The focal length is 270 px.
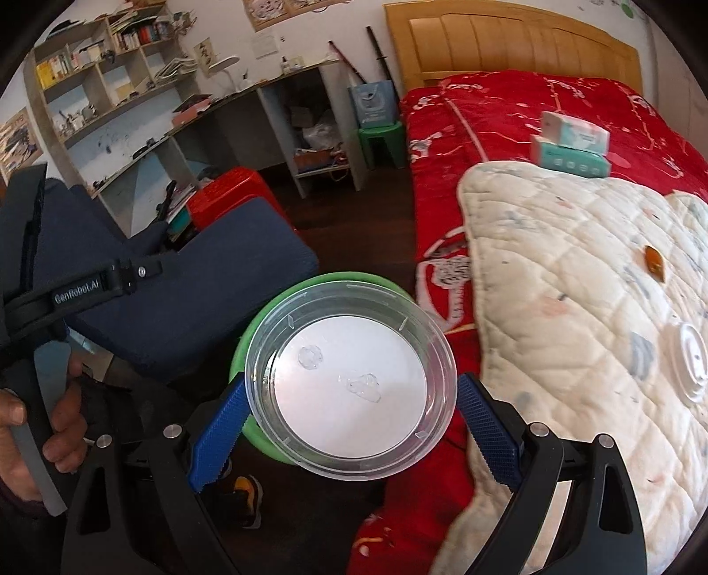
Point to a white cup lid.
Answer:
(688, 363)

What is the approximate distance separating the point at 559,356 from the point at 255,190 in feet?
2.986

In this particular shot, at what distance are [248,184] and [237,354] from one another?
2.133 ft

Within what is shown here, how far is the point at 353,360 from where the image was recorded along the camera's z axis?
12.4 cm

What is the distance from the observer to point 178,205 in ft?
4.656

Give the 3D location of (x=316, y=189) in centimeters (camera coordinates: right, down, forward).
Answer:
(-23.2, -69.3, 158.5)

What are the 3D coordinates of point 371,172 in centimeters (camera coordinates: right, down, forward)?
(11.2, -79.9, 156.3)

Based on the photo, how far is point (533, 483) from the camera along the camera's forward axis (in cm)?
4.5

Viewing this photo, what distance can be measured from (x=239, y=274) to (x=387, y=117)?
1.353 meters

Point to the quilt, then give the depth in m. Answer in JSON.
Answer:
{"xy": [575, 319], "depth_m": 0.165}

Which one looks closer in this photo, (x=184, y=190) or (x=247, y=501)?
(x=247, y=501)

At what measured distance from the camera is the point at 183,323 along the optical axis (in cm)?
45.3

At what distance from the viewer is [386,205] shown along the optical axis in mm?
1299

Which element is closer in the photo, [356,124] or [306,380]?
[306,380]

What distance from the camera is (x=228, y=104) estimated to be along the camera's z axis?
4.790 ft

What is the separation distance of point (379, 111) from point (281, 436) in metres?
1.651

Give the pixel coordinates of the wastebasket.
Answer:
(241, 350)

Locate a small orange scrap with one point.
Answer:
(654, 261)

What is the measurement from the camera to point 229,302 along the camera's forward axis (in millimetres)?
453

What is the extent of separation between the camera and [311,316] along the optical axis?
132 mm

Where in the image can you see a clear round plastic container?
(350,389)

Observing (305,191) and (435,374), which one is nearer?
(435,374)
